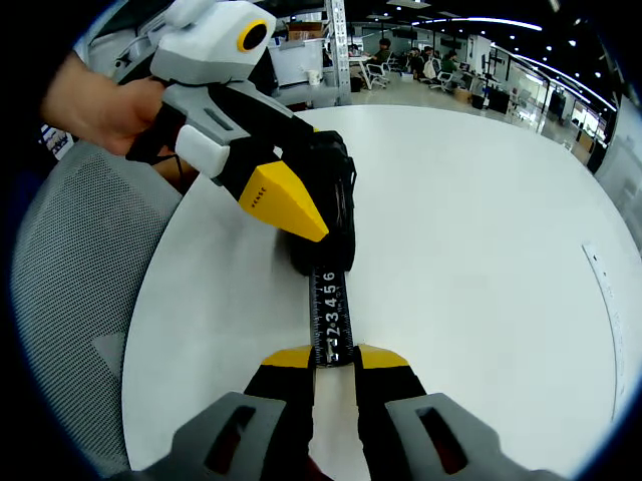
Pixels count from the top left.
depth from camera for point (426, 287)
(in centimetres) 14.6 cm
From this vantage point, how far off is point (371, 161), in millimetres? 252 mm
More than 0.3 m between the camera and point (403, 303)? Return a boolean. false
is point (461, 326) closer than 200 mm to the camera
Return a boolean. true
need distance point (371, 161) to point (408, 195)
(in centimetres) 7.6 cm
